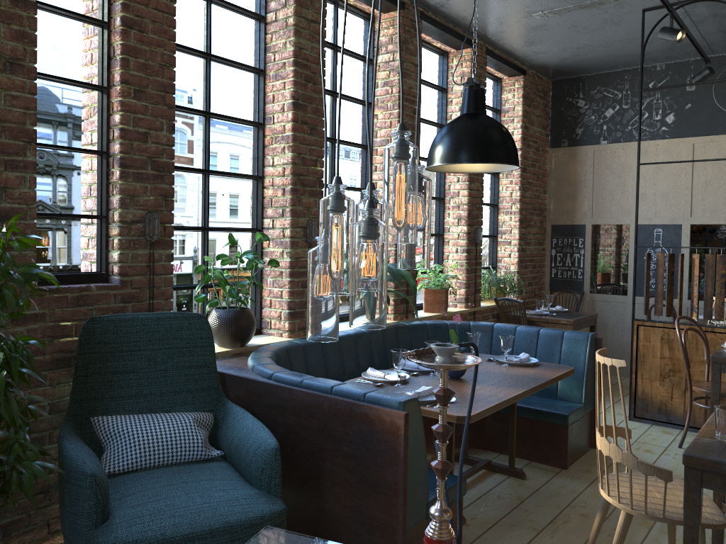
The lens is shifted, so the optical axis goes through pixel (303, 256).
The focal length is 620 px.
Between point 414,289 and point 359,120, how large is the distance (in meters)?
1.38

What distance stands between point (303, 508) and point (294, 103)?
2353 mm

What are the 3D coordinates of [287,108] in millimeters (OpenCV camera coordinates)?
(-103, -919, 3900)

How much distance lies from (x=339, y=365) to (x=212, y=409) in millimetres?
1246

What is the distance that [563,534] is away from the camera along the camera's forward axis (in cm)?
310

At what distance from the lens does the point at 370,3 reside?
4.66m

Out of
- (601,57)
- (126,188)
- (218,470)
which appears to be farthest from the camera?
(601,57)

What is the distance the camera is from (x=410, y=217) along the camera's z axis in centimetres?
137

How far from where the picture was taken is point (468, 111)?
11.5ft

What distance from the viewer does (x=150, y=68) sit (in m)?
3.07

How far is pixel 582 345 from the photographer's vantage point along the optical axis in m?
4.28

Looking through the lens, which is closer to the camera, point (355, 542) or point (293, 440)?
point (355, 542)

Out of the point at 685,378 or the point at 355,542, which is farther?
the point at 685,378

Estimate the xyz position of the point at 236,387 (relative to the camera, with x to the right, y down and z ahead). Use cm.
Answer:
(-32, 63, 300)

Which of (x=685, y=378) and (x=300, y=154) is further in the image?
(x=685, y=378)

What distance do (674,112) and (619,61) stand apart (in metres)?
0.77

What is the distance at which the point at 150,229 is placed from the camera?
304cm

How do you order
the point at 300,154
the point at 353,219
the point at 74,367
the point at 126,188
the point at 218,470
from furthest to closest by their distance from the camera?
the point at 300,154 > the point at 126,188 > the point at 74,367 > the point at 218,470 > the point at 353,219

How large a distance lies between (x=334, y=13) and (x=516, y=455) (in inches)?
133

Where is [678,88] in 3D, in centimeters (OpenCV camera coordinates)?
(383, -171, 639)

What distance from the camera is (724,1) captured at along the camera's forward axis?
4806 mm

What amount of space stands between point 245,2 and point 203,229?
1.48 m

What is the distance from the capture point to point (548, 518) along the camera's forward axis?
3278 millimetres
